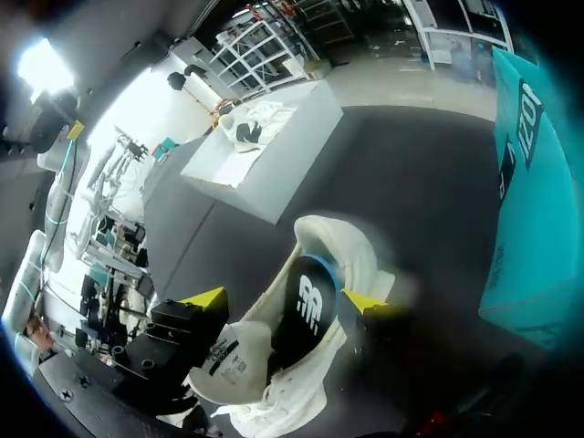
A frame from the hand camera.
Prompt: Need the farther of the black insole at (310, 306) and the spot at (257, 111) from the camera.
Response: the spot at (257, 111)

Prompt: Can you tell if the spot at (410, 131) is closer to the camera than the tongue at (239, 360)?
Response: no

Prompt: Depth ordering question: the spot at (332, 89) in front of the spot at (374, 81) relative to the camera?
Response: no

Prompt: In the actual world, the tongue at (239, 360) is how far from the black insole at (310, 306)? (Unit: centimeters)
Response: 7 centimetres

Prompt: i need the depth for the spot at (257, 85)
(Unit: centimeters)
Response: 390 centimetres

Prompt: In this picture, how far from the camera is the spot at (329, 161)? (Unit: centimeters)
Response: 32 centimetres

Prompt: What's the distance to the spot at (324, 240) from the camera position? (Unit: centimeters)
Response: 13 centimetres

